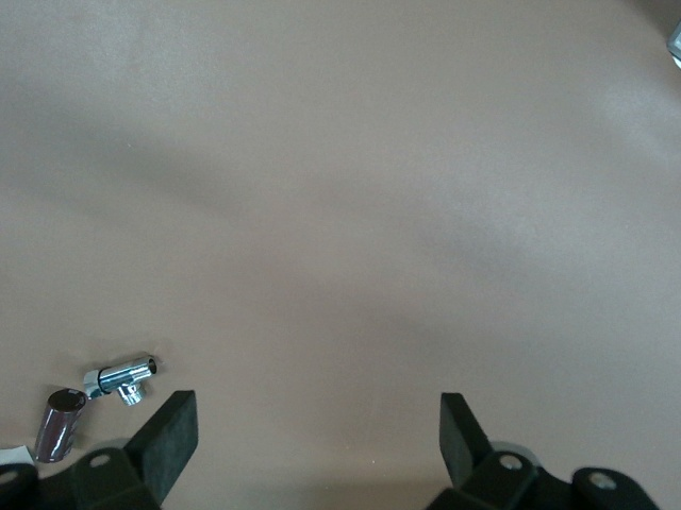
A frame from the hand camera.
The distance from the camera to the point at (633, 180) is 37.7 cm.
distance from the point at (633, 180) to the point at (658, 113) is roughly 5.9 cm
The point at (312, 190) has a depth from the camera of 34.8 cm.
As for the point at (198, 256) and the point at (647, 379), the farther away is the point at (647, 379).
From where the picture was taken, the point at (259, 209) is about 34.9 cm away.
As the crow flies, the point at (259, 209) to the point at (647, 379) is 45.7 cm.
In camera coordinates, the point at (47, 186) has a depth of 32.5 cm.
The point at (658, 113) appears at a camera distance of 36.0 cm.
